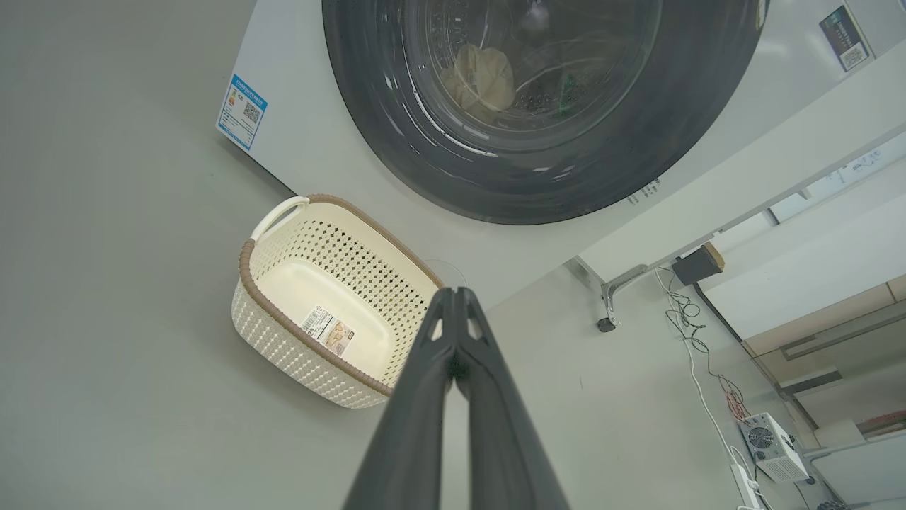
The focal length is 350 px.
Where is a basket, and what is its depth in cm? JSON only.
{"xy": [337, 287], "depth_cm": 57.3}
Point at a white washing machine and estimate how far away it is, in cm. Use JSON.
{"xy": [498, 119], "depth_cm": 48.3}
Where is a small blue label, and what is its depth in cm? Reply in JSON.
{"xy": [243, 108], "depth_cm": 53.6}
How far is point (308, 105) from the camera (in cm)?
50.4
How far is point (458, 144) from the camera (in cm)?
47.4
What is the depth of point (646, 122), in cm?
38.8
